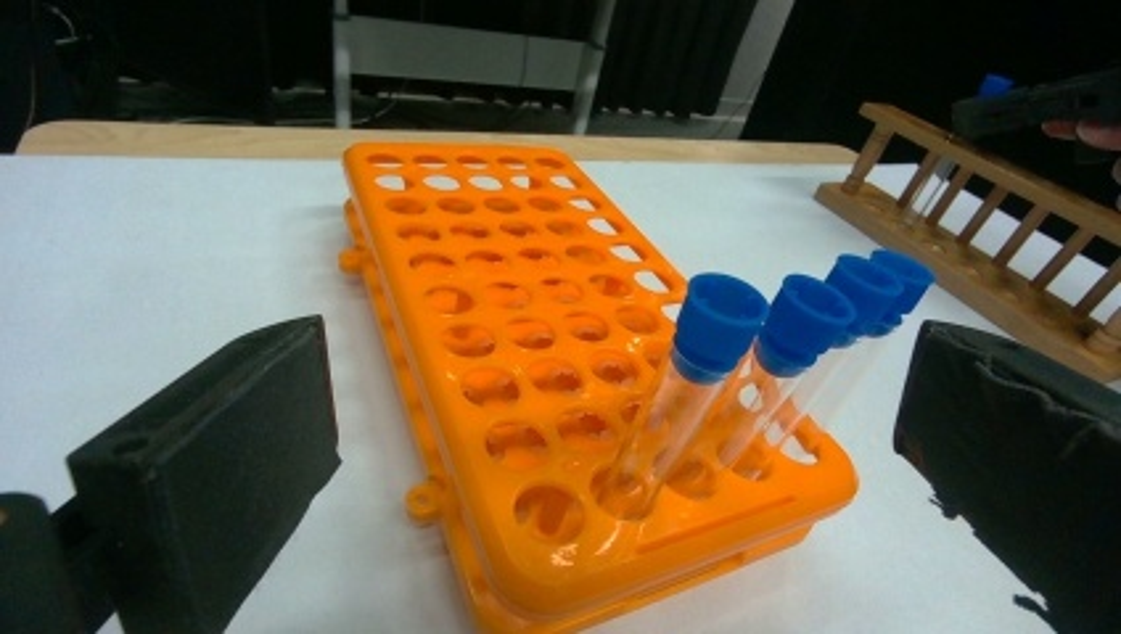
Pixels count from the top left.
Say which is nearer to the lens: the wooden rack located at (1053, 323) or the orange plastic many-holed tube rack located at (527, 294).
The orange plastic many-holed tube rack
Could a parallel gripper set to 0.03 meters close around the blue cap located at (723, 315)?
Yes
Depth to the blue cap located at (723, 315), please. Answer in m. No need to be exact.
0.11 meters
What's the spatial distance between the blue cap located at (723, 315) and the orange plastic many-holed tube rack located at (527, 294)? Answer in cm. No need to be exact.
12 centimeters
